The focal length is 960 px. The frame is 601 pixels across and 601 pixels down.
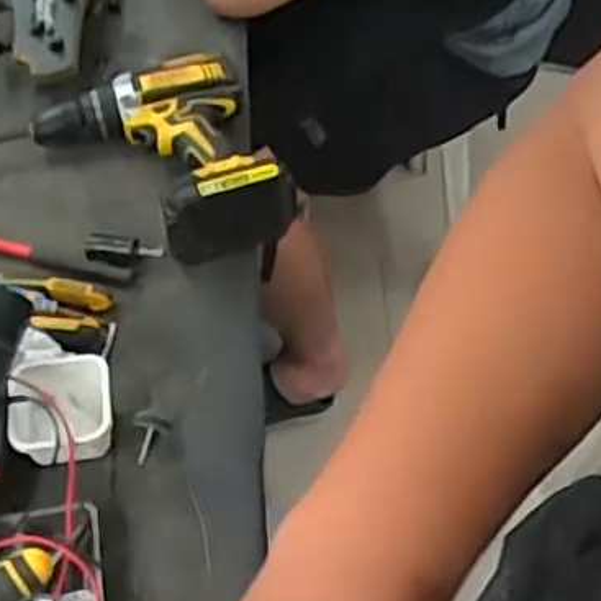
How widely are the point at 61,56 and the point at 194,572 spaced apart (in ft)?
1.681

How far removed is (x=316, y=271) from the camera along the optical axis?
139.9 centimetres

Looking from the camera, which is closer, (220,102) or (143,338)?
(143,338)

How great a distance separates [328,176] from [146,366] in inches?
22.74

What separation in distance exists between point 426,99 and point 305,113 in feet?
0.603

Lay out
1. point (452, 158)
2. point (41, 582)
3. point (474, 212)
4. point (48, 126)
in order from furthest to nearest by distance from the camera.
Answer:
point (452, 158) > point (48, 126) > point (41, 582) > point (474, 212)

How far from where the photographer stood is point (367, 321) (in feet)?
5.100

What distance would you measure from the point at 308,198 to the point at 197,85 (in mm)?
392

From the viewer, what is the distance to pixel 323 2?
109.9cm

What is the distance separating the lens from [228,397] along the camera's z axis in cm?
84.1

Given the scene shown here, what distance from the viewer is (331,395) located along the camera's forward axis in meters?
1.584

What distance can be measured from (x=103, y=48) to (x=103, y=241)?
292 millimetres

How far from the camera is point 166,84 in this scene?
910mm

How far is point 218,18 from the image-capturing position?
1.074m

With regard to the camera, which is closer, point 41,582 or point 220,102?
point 41,582

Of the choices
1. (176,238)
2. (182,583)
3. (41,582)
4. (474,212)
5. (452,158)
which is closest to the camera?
(474,212)

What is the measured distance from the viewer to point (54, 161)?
35.90 inches

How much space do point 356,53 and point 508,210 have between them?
80.9 centimetres

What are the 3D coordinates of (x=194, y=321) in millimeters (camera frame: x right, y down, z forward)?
(-90, 19, 814)

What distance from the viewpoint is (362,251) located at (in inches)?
56.76

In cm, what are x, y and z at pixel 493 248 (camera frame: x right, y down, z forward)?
(8.2, -2.2, 41.2)

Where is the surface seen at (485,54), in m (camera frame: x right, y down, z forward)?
(0.246, -0.325, 1.306)

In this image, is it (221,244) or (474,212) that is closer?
(474,212)
